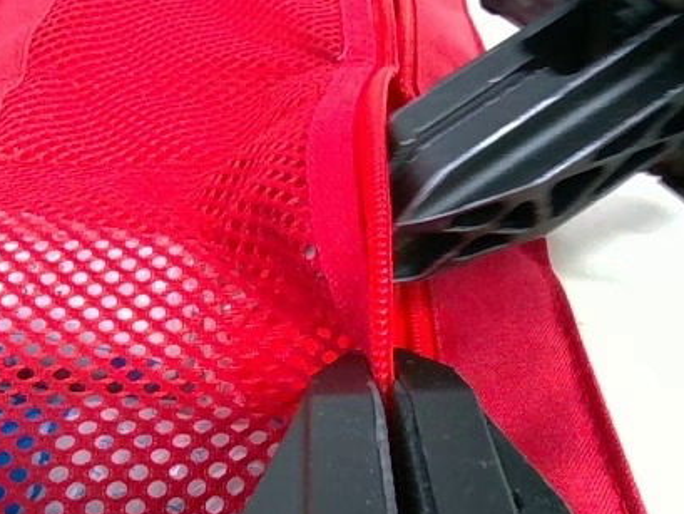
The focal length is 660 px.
distance camera the spot at (676, 67)
a) 11.7 cm
b) 18.3 cm
a) 11.7 cm
Please report the distance between the lens and the spot at (365, 208).
a) 4.5 cm
b) 6.9 cm
c) 16.3 cm
d) 10.6 cm
d) 10.6 cm
Camera-to-spot at (599, 74) range?
a) 6.2 cm
b) 11.6 cm
c) 22.1 cm
b) 11.6 cm
Based on this photo, what's the distance between the spot at (14, 332) and the spot at (676, 67)?
a) 47.7 cm
b) 30.5 cm
c) 12.5 cm
d) 19.5 cm
c) 12.5 cm
How far does the camera sit from the spot at (263, 392)?
a) 5.6 cm
b) 11.0 cm
b) 11.0 cm
Camera-wise, the spot at (56, 462) or the spot at (470, 99), which is closer?
a) the spot at (470, 99)
b) the spot at (56, 462)
b) the spot at (56, 462)
